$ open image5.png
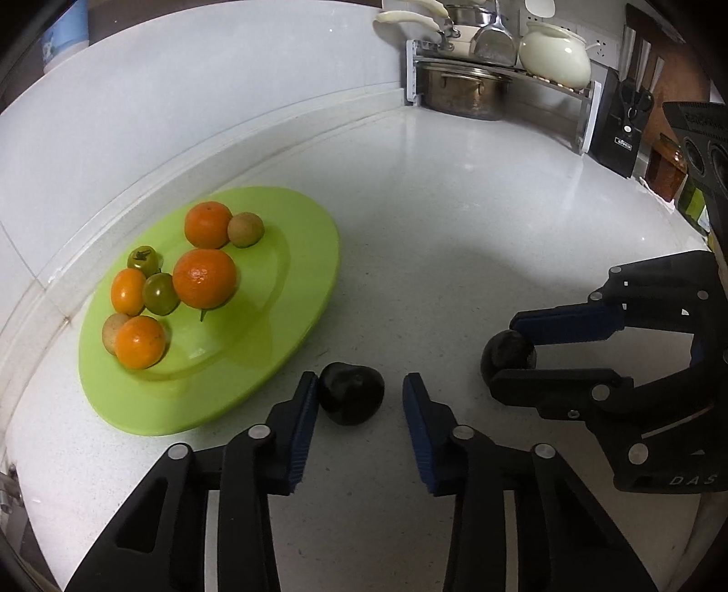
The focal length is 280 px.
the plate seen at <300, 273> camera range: 16 cm
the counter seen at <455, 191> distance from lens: 24 cm
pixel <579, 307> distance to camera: 10 cm
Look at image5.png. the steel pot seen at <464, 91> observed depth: 40 cm
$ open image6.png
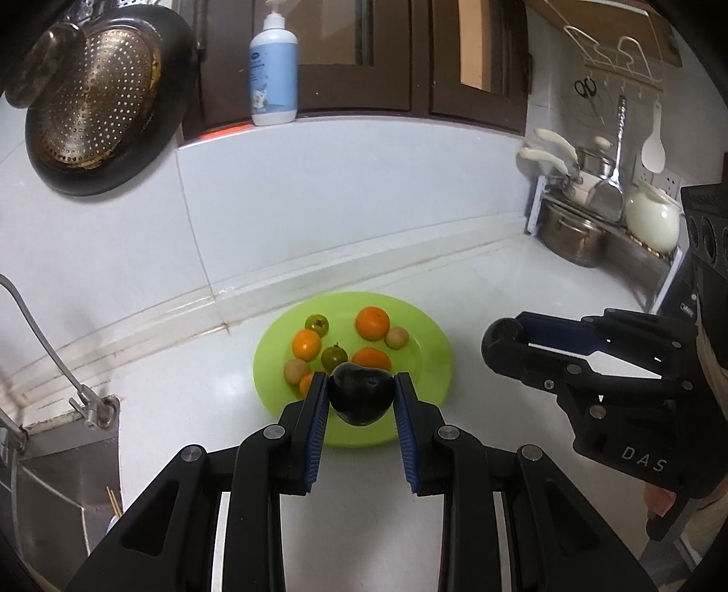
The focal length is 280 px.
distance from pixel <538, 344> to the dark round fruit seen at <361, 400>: 11 cm
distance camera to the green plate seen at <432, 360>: 30 cm
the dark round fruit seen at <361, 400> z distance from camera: 11 cm
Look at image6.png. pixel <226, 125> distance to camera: 28 cm
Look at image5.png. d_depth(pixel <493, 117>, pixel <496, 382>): 34 cm
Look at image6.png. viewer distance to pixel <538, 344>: 14 cm
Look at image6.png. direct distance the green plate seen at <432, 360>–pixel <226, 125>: 39 cm
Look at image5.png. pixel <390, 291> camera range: 16 cm
